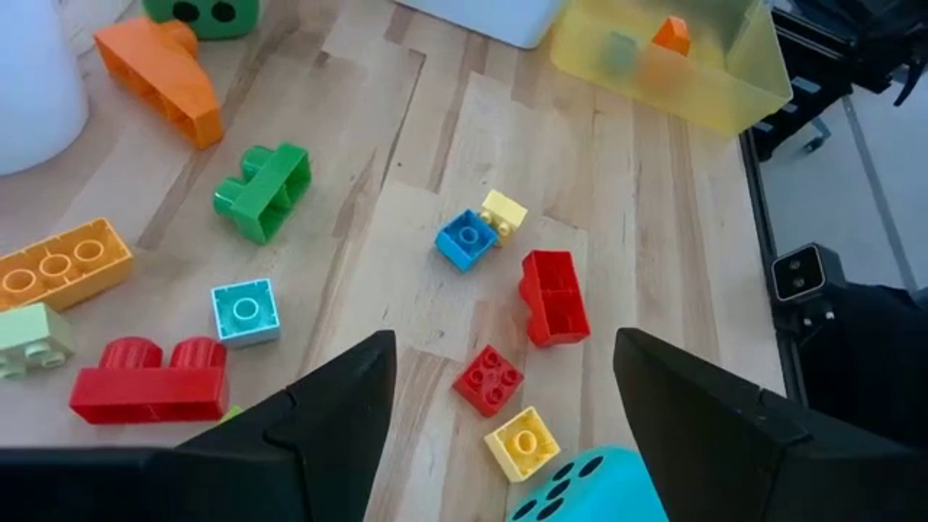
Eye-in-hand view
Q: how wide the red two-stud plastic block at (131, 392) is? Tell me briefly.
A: Just about 43 millimetres.
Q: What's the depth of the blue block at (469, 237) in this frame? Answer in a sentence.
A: I'd estimate 345 millimetres.
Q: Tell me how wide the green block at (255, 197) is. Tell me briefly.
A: About 42 millimetres.
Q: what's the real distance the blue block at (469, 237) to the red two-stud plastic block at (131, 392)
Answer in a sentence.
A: That's roughly 219 millimetres.
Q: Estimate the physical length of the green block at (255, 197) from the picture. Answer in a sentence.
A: That's around 66 millimetres.
